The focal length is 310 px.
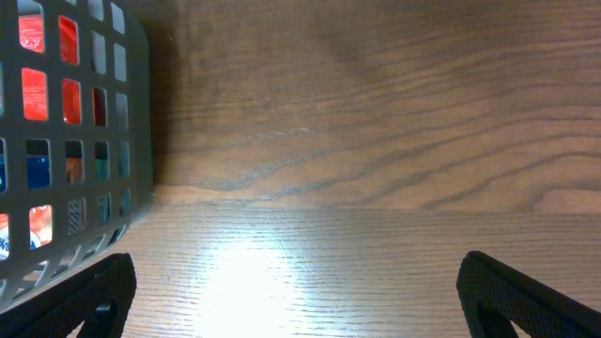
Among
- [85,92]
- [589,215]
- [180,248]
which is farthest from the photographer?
[180,248]

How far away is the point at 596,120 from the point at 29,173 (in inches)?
14.18

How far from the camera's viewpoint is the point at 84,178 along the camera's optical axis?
188mm

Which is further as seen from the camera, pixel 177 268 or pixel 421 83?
pixel 177 268

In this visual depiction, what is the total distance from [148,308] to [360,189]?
23.0 centimetres

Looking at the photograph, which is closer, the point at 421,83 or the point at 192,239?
the point at 421,83

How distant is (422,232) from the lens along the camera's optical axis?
0.241 m

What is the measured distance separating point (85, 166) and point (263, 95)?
0.138 metres

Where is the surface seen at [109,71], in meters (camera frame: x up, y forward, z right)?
(0.067, 0.210, -0.131)

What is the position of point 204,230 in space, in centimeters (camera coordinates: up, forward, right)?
(-5.7, 27.5, -8.4)

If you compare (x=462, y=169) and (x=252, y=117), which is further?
(x=252, y=117)

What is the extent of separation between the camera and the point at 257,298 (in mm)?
269

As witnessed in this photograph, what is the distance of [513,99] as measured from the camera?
0.734 ft

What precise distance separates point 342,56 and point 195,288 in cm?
24.2

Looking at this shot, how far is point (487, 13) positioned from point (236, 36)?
0.197 m

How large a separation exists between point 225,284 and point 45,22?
226 millimetres

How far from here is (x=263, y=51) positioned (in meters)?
0.256

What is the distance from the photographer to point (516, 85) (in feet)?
0.731

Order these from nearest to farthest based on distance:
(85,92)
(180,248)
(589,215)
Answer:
(85,92), (589,215), (180,248)

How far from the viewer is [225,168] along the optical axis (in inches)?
10.53

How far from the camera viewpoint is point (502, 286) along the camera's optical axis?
7.2cm

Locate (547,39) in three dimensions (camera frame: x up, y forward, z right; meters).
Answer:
(0.092, 0.217, 0.180)

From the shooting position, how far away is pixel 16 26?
0.479 ft
